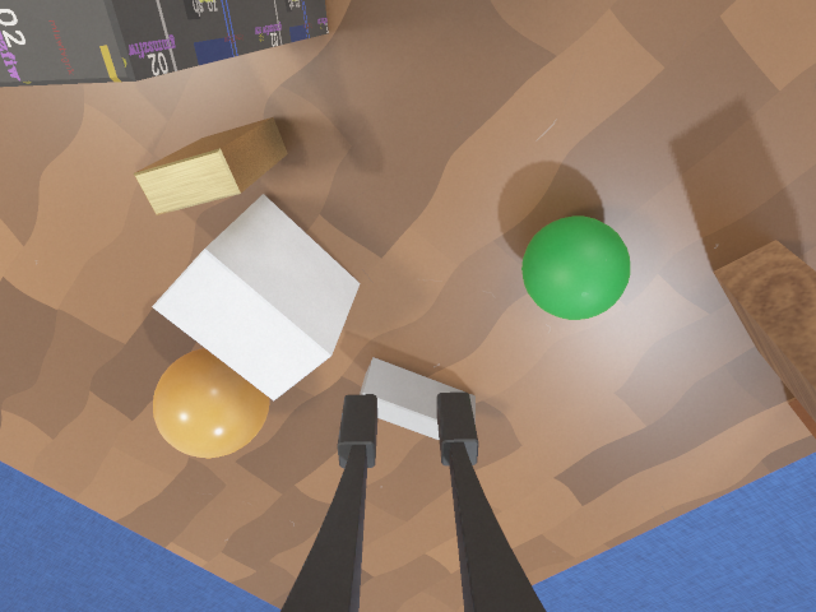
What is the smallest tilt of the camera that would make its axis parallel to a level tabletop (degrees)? 58°
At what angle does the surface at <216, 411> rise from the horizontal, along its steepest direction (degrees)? 43°
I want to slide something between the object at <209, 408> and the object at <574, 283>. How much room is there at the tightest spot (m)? 0.141 meters
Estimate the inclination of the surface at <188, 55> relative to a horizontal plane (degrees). 90°
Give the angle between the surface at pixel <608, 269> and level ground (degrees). 35°
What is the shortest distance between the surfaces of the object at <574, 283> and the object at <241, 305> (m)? 0.078 meters
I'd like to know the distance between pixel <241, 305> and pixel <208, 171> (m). 0.049 meters
